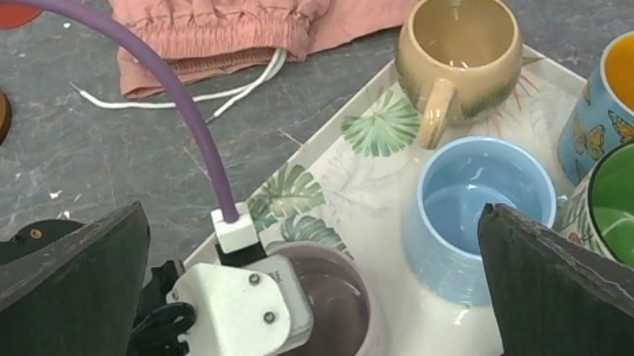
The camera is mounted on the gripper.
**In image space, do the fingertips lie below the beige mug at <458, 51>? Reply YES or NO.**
YES.

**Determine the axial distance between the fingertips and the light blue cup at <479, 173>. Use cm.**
18.5 centimeters or so.

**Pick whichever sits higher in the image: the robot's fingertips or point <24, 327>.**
The robot's fingertips are higher in the image.

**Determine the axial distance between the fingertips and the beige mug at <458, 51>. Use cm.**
30.6 centimeters or so.

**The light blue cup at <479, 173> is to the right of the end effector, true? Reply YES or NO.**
YES

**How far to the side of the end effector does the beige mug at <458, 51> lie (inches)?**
Roughly 4.9 inches to the right.

